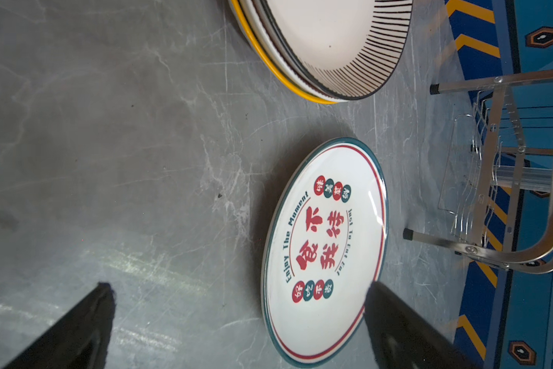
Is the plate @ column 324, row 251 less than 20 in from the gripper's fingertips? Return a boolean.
true
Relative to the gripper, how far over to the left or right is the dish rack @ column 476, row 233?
right by 12.0 in
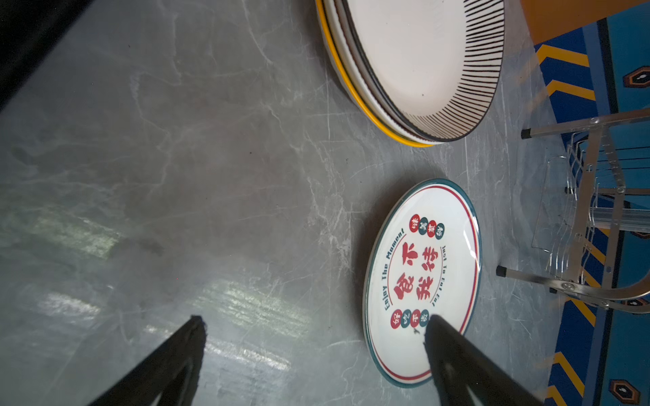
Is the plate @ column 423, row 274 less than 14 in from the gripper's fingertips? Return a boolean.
true
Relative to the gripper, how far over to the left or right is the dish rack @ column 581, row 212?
right by 14.2 in
